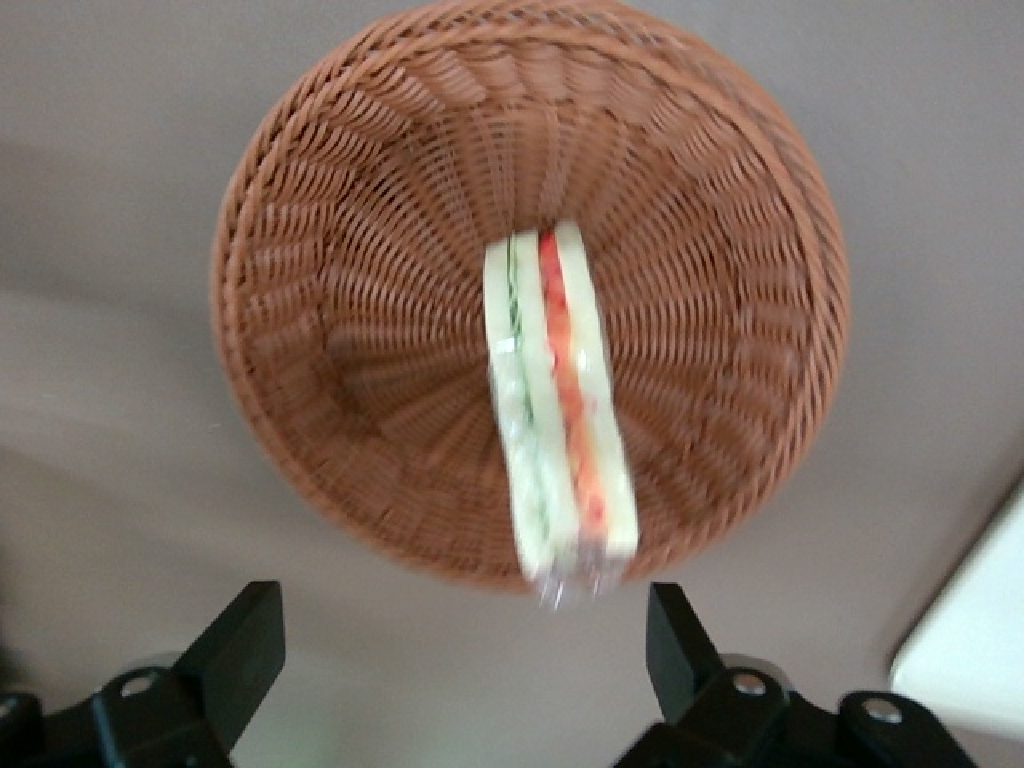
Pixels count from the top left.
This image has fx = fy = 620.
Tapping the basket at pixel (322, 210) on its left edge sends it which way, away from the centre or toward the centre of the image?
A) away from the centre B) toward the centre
B)
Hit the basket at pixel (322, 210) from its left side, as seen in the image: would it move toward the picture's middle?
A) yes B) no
A)
